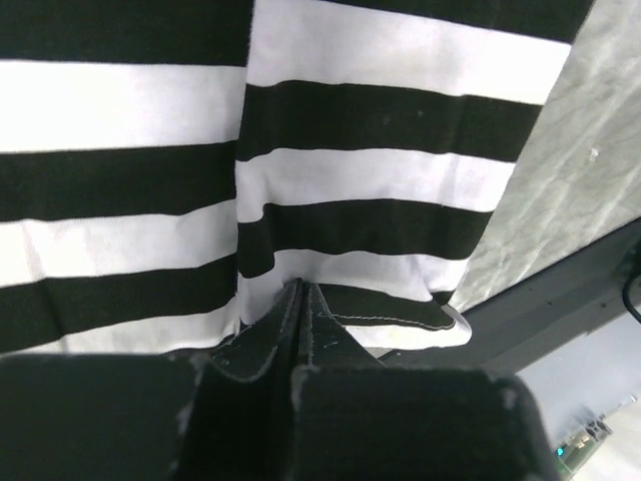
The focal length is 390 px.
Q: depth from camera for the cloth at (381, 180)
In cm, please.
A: 14.4cm
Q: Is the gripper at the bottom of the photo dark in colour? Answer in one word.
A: Yes
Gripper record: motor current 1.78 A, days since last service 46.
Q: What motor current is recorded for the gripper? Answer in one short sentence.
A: The gripper's recorded motor current is 1.78 A.
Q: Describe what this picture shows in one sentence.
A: A dark gripper reaches over a black-and-white striped piece of fabric, which looks like a garment, lying on a mottled grey surface.
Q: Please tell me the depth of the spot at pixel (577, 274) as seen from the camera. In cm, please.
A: 24.9cm
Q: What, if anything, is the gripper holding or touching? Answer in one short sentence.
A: The gripper's tips appear to be touching the striped fabric near its lower edge.
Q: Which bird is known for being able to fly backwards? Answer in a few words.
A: The hummingbird
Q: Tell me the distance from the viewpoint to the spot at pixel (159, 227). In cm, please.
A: 12.2cm
